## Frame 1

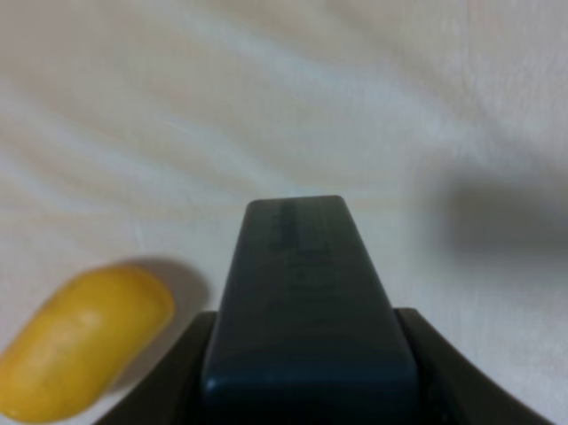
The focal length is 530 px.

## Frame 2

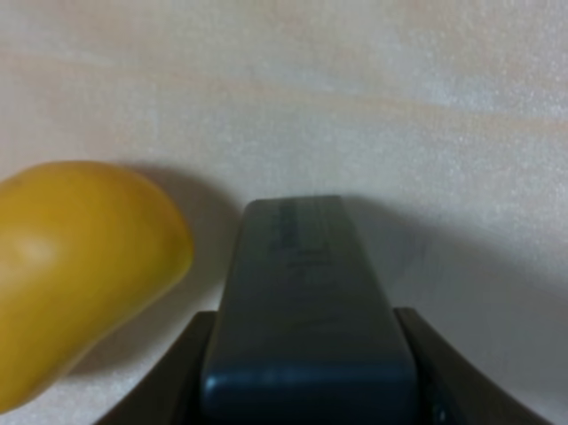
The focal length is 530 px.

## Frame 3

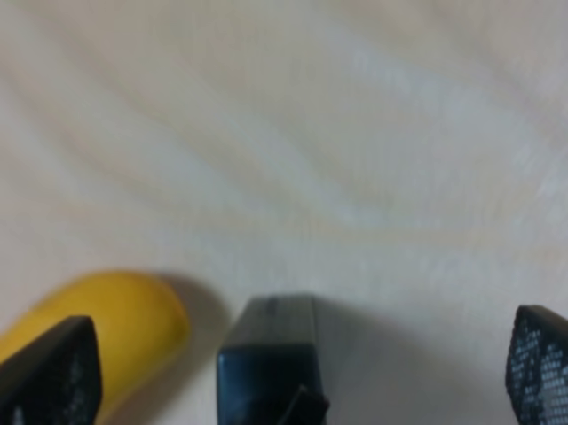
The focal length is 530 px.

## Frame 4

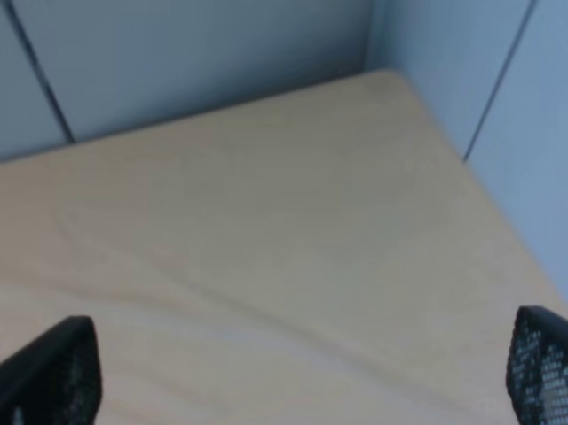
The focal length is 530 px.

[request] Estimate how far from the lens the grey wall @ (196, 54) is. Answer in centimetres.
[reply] 60.1
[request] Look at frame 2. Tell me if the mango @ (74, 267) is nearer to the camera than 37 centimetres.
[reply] yep
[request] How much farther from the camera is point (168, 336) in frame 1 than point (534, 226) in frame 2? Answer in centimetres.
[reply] 16.6
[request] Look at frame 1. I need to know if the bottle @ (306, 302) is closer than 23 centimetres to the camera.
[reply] yep
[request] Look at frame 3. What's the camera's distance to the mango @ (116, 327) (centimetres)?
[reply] 24.0
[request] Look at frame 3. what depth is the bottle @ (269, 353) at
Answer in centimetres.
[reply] 16.0
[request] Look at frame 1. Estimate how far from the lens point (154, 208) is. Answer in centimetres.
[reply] 32.7
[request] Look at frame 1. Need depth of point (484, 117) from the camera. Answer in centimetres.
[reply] 30.4
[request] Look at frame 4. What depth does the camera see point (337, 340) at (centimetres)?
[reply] 45.7
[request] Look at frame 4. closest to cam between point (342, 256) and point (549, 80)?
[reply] point (549, 80)
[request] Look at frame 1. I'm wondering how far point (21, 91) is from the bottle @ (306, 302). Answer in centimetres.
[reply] 27.8
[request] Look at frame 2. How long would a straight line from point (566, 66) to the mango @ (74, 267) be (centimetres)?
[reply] 15.8
